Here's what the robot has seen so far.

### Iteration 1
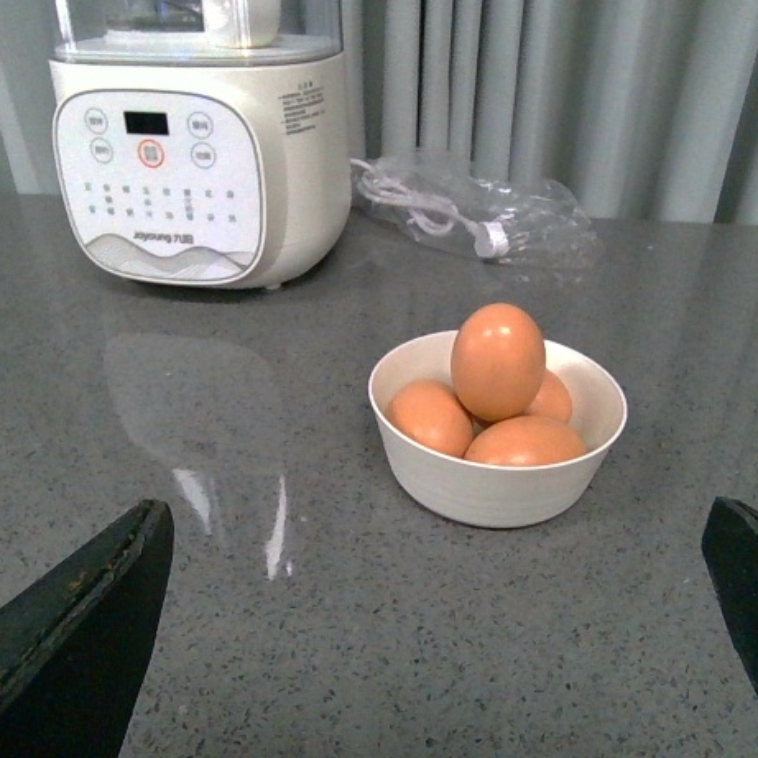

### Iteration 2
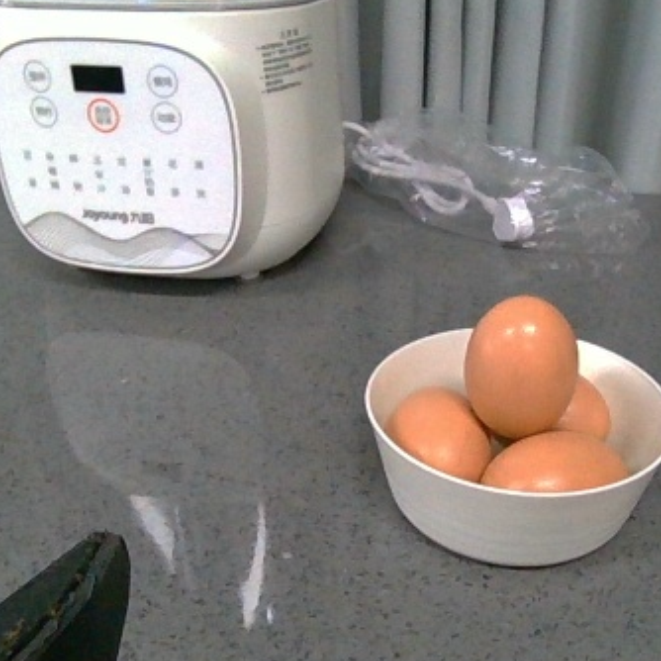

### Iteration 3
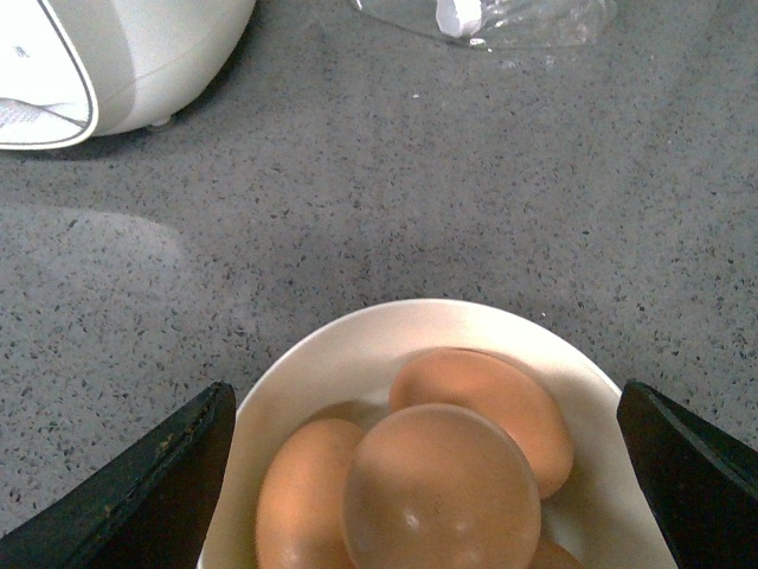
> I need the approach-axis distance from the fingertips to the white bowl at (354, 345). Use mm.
42
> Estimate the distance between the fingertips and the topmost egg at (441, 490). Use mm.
20
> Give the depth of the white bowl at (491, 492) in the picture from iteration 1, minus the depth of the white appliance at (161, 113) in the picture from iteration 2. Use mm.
-154
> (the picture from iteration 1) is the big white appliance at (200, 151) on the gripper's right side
No
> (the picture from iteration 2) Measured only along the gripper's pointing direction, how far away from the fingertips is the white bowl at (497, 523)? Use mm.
134
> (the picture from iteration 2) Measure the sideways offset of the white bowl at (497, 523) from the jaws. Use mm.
right by 36
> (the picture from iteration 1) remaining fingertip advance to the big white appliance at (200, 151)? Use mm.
363
